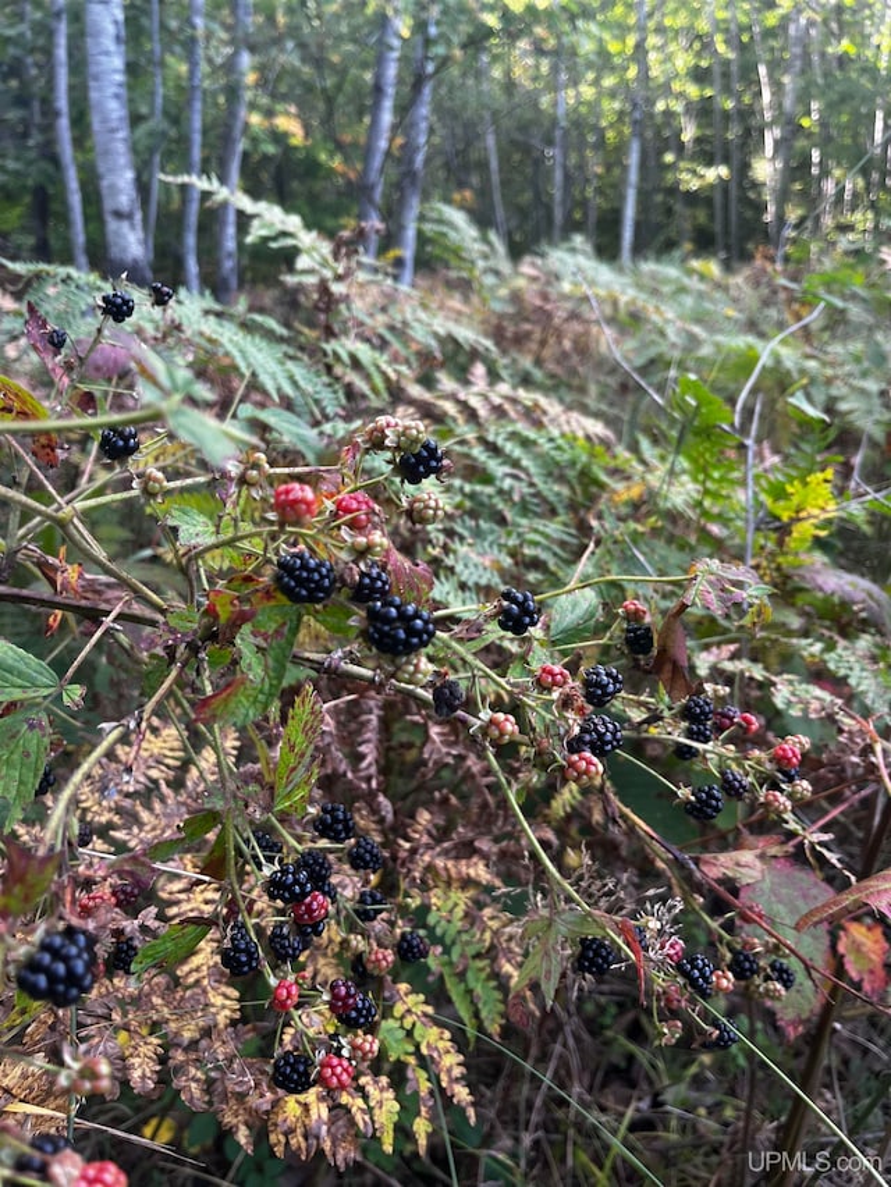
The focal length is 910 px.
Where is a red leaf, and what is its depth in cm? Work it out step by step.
Pixel: (673, 656)
Edge pixels: (673, 606), (674, 700)
Size in pixels = sqrt((674 - 673)**2 + (700 - 606)**2) = 94 px
Real size ~ 3.8 cm
Distance = focal length * real size / size in pixels = 910 * 3.8 / 94 = 36.8 cm
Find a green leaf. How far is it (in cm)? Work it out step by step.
Pixel: (298, 753)
Edge pixels: (288, 810), (309, 688)
Size in pixels = sqrt((309 - 288)**2 + (810 - 688)**2) = 124 px
Real size ~ 4.5 cm
Distance = focal length * real size / size in pixels = 910 * 4.5 / 124 = 33.0 cm
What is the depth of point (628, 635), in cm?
38.7
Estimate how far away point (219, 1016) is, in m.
0.398
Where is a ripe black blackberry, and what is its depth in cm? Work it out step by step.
Pixel: (60, 967)
Edge pixels: (31, 997), (91, 935)
Size in pixels = sqrt((91 - 31)**2 + (997 - 935)**2) = 86 px
Real size ~ 2.2 cm
Distance = focal length * real size / size in pixels = 910 * 2.2 / 86 = 23.3 cm
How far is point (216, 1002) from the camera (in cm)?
41.3
